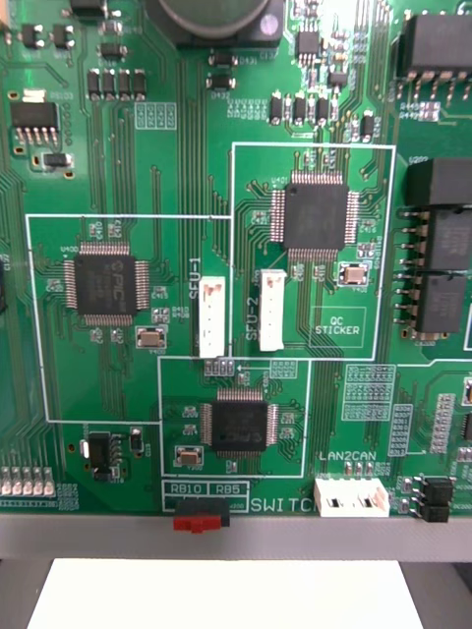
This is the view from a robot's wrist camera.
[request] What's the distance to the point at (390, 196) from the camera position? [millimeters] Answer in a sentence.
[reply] From where the picture was taken, the point at (390, 196) is about 61 mm away.
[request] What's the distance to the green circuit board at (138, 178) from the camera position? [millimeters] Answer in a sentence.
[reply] From where the picture was taken, the green circuit board at (138, 178) is about 60 mm away.
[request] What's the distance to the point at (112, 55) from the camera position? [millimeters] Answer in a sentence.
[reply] From where the picture was taken, the point at (112, 55) is about 56 mm away.
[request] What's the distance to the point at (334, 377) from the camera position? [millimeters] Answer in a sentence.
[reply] From where the picture was taken, the point at (334, 377) is about 68 mm away.
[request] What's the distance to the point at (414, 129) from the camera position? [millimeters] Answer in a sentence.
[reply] From where the picture was taken, the point at (414, 129) is about 59 mm away.
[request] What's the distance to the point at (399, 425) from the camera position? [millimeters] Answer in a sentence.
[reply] From where the picture was taken, the point at (399, 425) is about 70 mm away.
